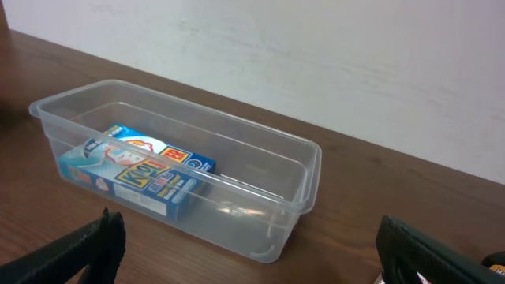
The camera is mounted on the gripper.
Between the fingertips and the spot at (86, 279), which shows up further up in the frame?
the fingertips
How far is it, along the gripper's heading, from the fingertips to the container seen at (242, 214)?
0.122m
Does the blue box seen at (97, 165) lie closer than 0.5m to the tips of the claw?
yes
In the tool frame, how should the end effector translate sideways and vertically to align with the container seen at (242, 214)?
0.008m left, then 0.095m down
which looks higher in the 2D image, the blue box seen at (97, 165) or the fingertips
the blue box seen at (97, 165)
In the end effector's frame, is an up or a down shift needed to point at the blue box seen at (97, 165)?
down
